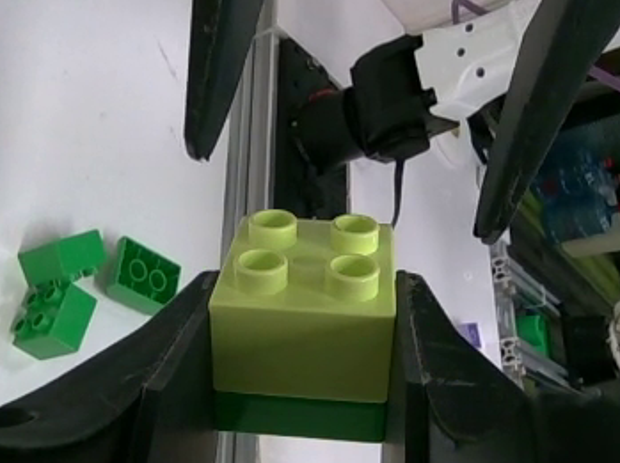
Q1. Turn the image a quarter turn anticlockwise: which of the dark green base brick at [251, 414] or the pale yellow-green plastic brick at [302, 302] is then nearer the left-hand edge?
A1. the pale yellow-green plastic brick

Q2. Pulling a blind down over this picture from the top, which disappears first: the dark green base brick at [251, 414] or the pale yellow-green plastic brick at [302, 302]?
A2. the pale yellow-green plastic brick

